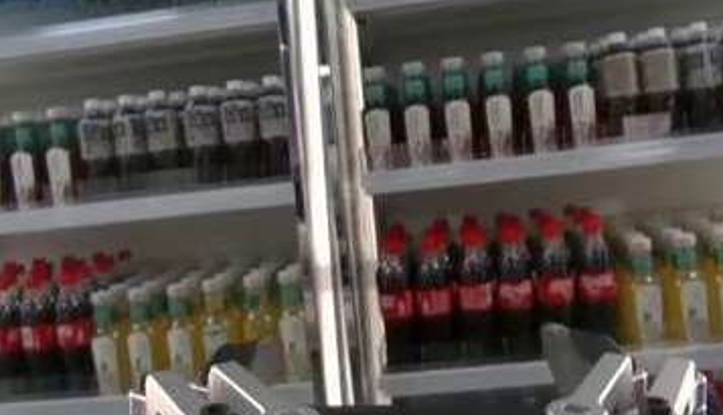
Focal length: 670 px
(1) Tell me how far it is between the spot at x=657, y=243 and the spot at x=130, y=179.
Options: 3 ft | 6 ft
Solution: 3 ft
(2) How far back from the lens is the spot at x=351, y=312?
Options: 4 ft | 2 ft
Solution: 4 ft
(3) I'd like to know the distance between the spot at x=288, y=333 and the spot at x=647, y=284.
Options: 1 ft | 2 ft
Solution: 2 ft
